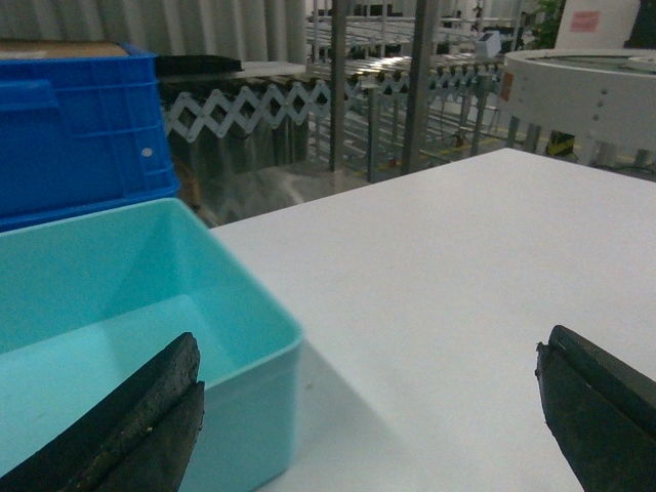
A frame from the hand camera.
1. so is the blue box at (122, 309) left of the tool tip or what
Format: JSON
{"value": true}
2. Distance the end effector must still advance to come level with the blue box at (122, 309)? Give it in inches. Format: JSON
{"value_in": 9.7}
